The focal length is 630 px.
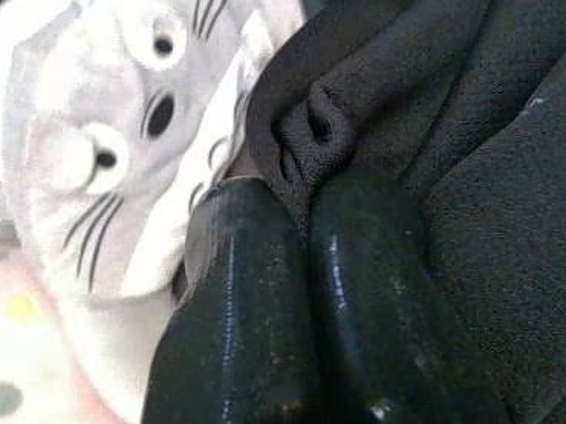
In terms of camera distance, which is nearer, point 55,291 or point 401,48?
point 401,48

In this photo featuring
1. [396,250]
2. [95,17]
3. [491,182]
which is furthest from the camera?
[95,17]

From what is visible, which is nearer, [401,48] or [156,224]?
[401,48]

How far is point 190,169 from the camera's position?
558 mm

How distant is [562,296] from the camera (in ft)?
0.285

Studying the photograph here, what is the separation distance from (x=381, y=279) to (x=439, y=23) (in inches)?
2.49

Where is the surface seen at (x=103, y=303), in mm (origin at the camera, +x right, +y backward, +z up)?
(-162, -557, -82)

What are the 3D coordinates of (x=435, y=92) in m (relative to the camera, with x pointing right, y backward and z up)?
(0.027, -0.111, 0.021)

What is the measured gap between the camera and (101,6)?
20.45 inches

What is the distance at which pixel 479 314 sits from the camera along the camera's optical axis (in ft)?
0.279

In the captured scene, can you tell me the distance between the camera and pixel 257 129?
3.74 inches

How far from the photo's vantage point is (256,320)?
0.201 feet

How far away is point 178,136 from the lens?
1.782ft

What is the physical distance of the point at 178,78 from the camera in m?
0.536

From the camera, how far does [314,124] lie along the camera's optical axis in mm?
95

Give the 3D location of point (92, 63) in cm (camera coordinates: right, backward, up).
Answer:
(-16.1, -51.0, 12.6)

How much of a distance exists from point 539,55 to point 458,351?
0.225 ft

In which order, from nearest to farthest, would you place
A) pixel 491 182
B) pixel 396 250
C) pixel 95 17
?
1. pixel 396 250
2. pixel 491 182
3. pixel 95 17

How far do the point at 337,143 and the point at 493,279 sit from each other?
0.029 meters

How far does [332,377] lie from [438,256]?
32mm

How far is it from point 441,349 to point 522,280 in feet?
0.102

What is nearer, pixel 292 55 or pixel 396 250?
pixel 396 250

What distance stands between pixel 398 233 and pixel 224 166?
0.512 m
